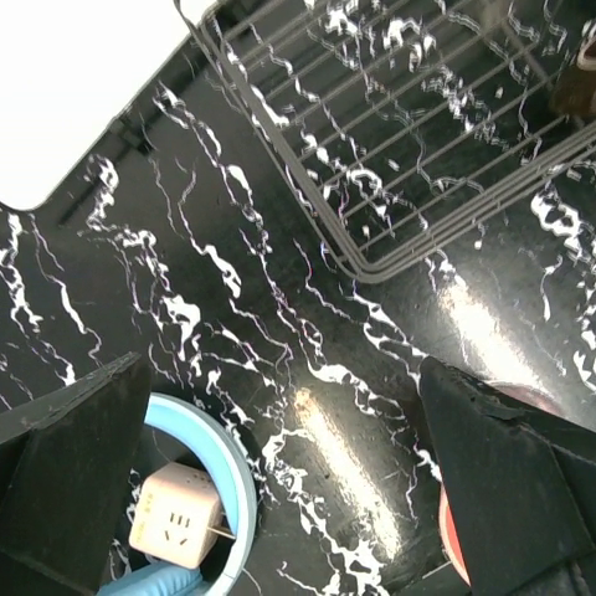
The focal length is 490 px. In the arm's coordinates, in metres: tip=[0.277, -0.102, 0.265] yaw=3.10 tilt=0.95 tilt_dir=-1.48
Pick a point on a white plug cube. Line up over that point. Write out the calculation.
White plug cube: at (179, 505)
Spot straight below the gripper: (341, 347)
Offset right in the picture ≈ -0.117 m
Offset up in the picture ≈ -0.120 m
Picture right, in the arm's axes = (cos(yaw), sin(yaw)) = (cos(3.10), sin(3.10)) = (-0.999, 0.042)
Picture up, in the arm's axes = (-sin(yaw), cos(yaw)) = (-0.042, -0.999)
Move = offset right × picture right + offset up × picture up = -0.117 × (-0.999, 0.042) + (-0.120) × (-0.042, -0.999) = (0.122, 0.115) m
New position = tip + move = (0.277, -0.102) + (0.122, 0.115) = (0.399, 0.013) m
Length of the move = √(0.122² + 0.115²) = 0.168 m
Already lined up (within 0.02 m)? 0.168 ≥ 0.02, so no
